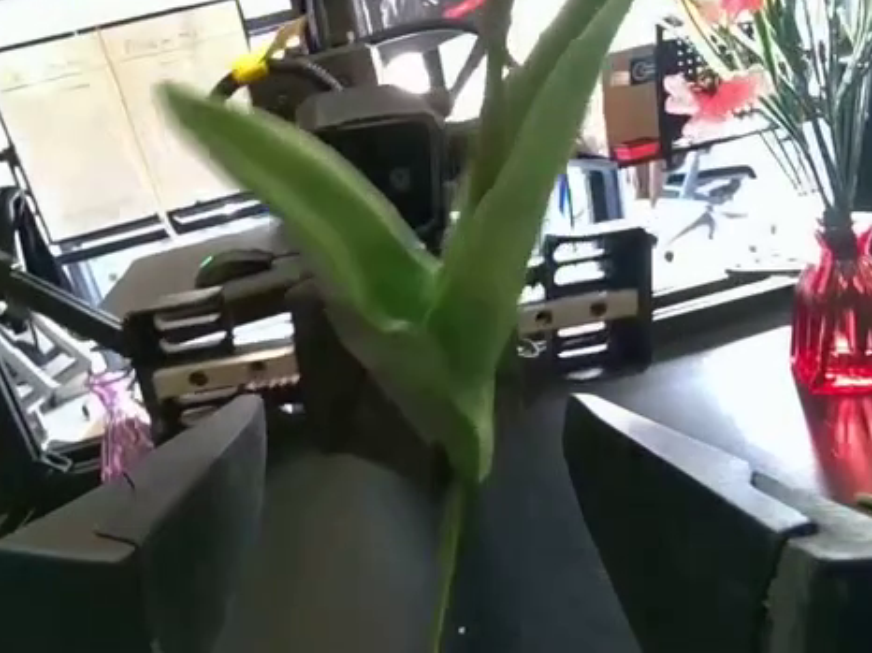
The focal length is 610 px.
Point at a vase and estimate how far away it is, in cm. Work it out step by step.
Location: (842, 309)
Endpoints: (846, 216), (846, 391)
Apparent size = 391 - 216 = 175 px
Actual size ≈ 11.5 cm
Depth = focal length * actual size / apparent size = 610 * 11.5 / 175 = 40.1 cm
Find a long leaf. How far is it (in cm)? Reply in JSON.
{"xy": [485, 257], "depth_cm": 12.8}
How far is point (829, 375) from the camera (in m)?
0.40
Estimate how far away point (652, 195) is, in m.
3.16
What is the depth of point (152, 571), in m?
0.06
